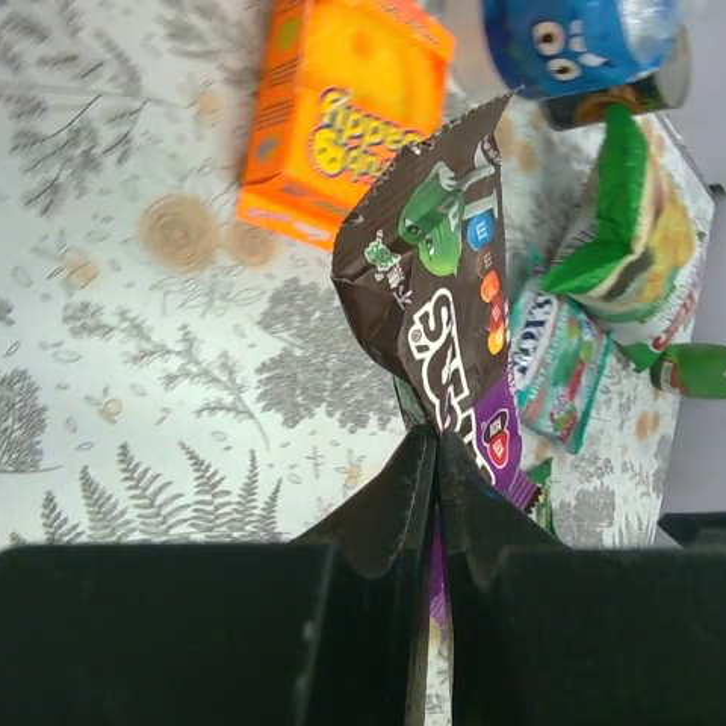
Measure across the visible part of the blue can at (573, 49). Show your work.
Physical span: about 13.0 cm
Opposite edges: (489, 49), (670, 49)
Span in pixels = 670 - 489 = 181 px
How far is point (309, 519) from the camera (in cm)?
37.9
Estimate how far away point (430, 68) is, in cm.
36.9
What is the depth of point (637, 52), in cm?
38.3
